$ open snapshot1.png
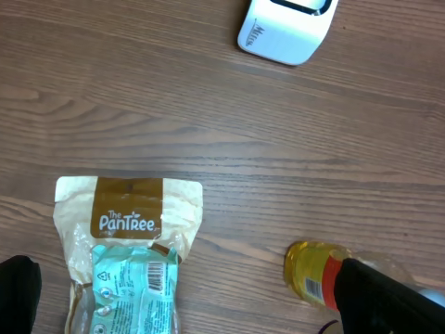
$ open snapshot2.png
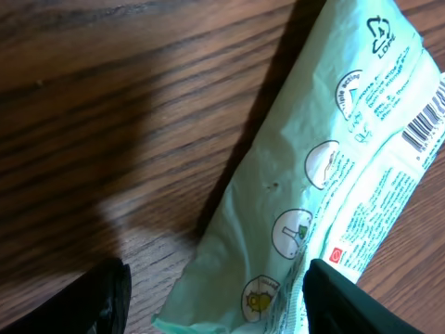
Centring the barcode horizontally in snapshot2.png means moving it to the left.
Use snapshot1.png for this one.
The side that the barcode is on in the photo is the left.
